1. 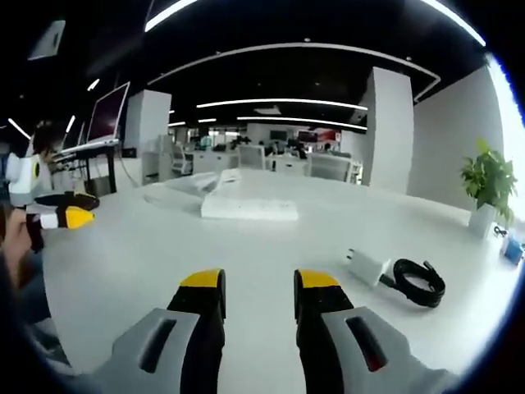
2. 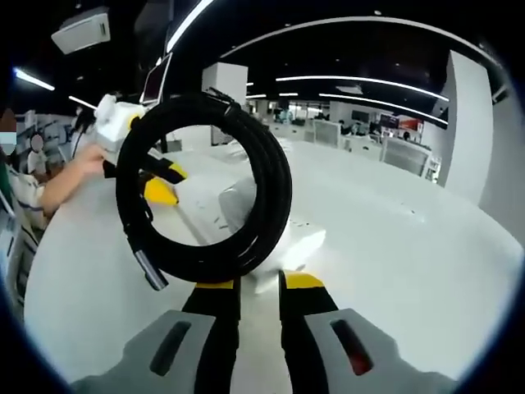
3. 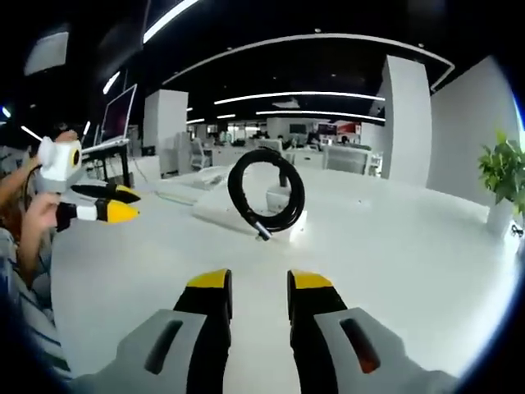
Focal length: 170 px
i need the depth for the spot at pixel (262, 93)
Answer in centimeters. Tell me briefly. The spot at pixel (262, 93) sits 439.7 centimeters from the camera.
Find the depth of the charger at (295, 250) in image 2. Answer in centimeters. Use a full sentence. The distance from the camera to the charger at (295, 250) in image 2 is 12.4 centimeters.
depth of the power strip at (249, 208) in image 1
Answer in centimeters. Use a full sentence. Along the camera's viewing axis, the power strip at (249, 208) in image 1 is 36.4 centimeters out.
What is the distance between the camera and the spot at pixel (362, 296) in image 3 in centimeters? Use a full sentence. The distance between the lens and the spot at pixel (362, 296) in image 3 is 13.9 centimeters.
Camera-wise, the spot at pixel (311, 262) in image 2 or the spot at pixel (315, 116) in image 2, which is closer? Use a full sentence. Of the spot at pixel (311, 262) in image 2 and the spot at pixel (315, 116) in image 2, the camera is closer to the spot at pixel (311, 262) in image 2.
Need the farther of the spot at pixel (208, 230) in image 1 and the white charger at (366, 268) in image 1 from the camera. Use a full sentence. Checking the spot at pixel (208, 230) in image 1 against the white charger at (366, 268) in image 1, the farther from the camera turns out to be the spot at pixel (208, 230) in image 1.
